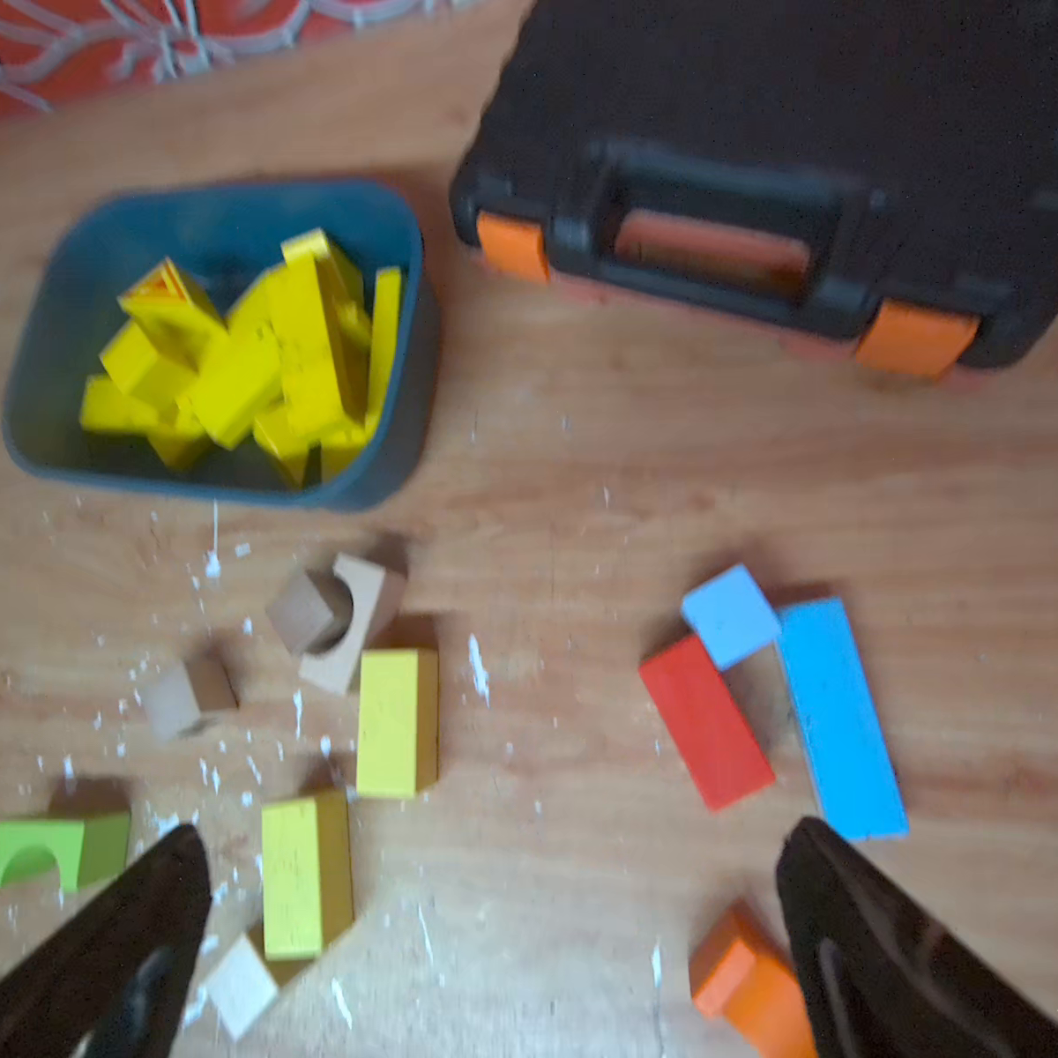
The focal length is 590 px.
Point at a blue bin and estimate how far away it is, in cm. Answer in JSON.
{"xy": [220, 229], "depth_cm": 36.2}
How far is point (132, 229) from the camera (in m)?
0.373
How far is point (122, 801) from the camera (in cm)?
33.7
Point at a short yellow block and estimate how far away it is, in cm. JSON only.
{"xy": [302, 828], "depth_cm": 27.5}
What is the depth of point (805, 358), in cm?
29.6
